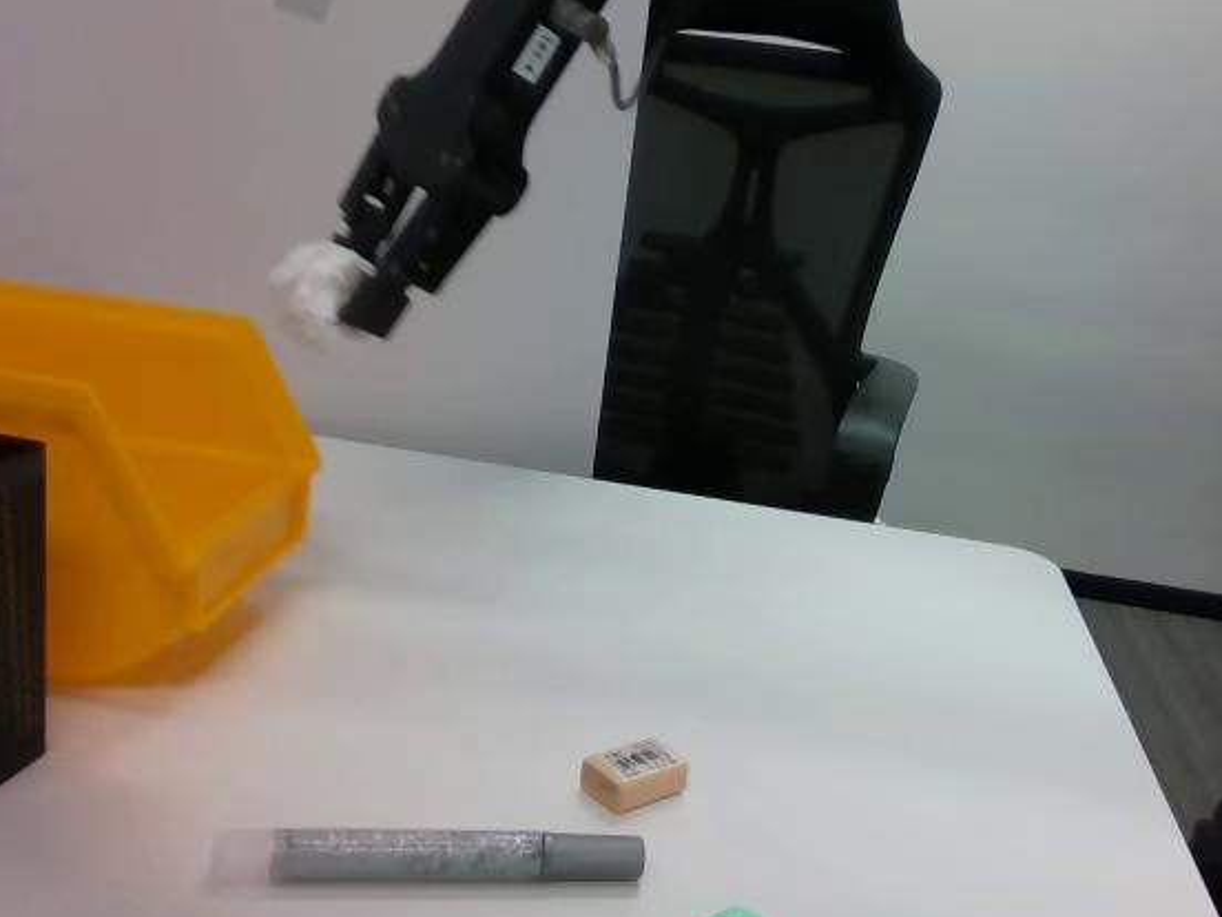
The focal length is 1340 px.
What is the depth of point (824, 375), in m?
1.677
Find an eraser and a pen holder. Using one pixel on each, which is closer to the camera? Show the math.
Eraser: at (629, 778), depth ≈ 46.1 cm
Pen holder: at (14, 464), depth ≈ 41.1 cm
Compare the depths: 41.1 < 46.1
Answer: pen holder
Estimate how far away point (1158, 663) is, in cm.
273.5
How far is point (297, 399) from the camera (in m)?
0.855
